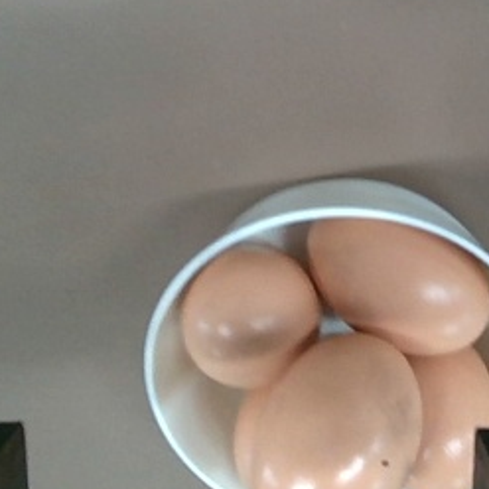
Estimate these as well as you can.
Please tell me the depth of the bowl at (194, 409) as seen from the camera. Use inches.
9.7in.
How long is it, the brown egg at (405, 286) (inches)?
2.3in.
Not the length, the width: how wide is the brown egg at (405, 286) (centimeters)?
3.3cm.
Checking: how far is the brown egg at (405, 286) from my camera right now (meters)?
0.218m.
